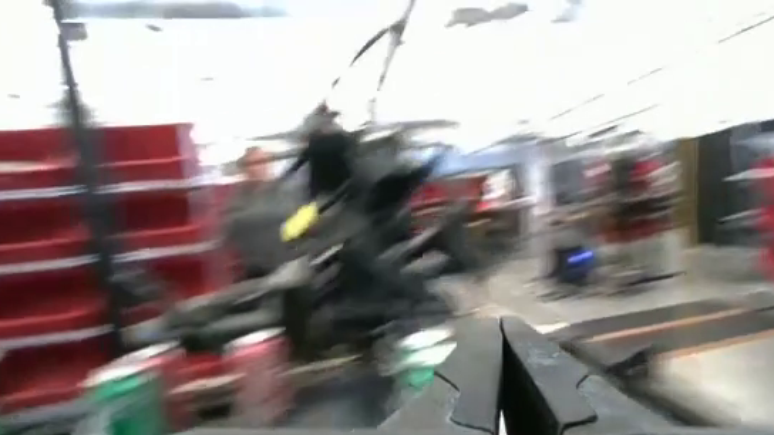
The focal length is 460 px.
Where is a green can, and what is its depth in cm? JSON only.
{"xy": [124, 388], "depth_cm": 56.1}
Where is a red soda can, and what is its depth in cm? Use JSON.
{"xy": [256, 350], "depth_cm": 64.8}
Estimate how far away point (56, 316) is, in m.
2.102
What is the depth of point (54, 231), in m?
2.152
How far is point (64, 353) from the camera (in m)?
2.128
